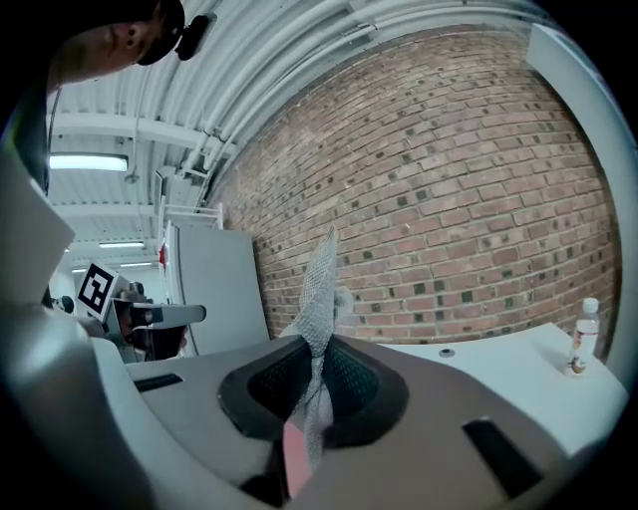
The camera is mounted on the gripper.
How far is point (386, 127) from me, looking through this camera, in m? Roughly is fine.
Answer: Close to 0.53 metres.
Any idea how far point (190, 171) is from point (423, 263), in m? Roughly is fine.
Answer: approx 2.31 metres
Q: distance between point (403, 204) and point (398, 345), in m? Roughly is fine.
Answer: They're about 0.59 metres apart.
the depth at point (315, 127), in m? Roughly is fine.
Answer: Roughly 0.75 metres.
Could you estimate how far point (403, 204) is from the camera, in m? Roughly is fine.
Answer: Point (403, 204) sits about 0.54 metres away.
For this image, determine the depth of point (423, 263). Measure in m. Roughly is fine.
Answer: Close to 0.51 metres.
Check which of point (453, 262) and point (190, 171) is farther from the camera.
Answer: I'd go with point (190, 171).
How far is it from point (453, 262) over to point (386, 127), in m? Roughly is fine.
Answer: 0.66 metres or so.
